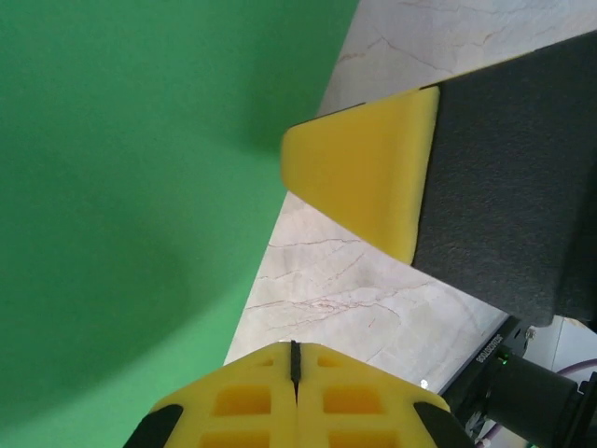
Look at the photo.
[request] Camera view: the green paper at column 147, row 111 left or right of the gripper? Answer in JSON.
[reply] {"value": "left"}
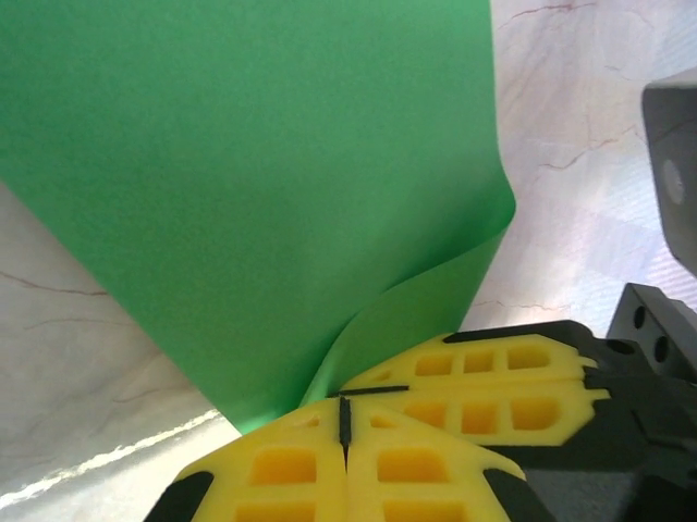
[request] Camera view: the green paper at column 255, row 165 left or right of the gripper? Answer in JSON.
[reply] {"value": "left"}
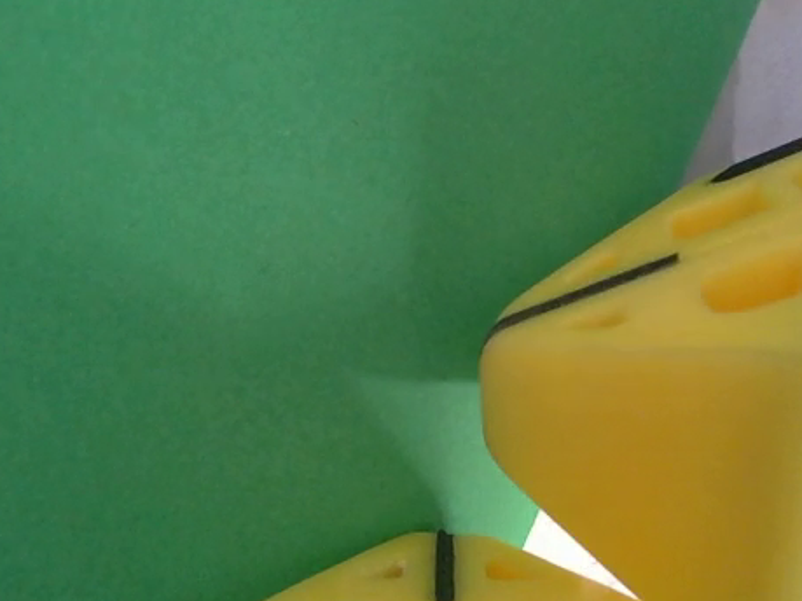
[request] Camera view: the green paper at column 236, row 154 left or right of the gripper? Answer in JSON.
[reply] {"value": "left"}
